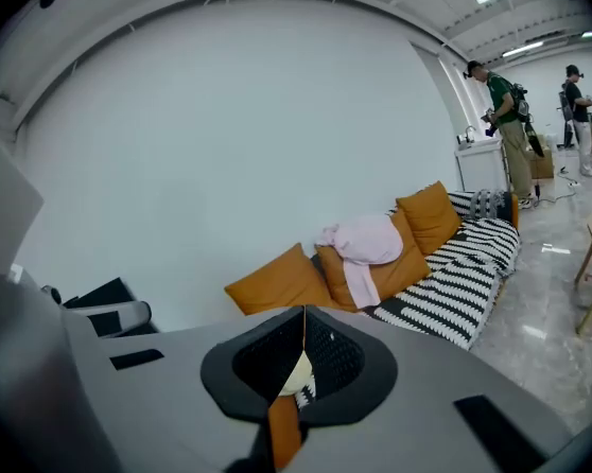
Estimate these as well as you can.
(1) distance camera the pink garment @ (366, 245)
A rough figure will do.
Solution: about 632 millimeters
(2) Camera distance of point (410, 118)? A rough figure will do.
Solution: about 950 millimeters
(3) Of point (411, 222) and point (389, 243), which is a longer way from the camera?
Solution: point (411, 222)
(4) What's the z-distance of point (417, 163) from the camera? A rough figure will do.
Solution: about 1008 millimeters
